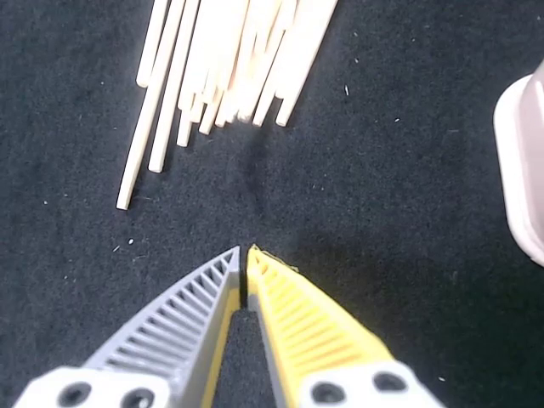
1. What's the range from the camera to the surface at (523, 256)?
about 13.3cm
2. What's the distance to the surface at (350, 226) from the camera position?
about 14.7cm
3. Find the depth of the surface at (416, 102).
about 15.3cm
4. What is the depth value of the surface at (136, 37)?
about 19.0cm
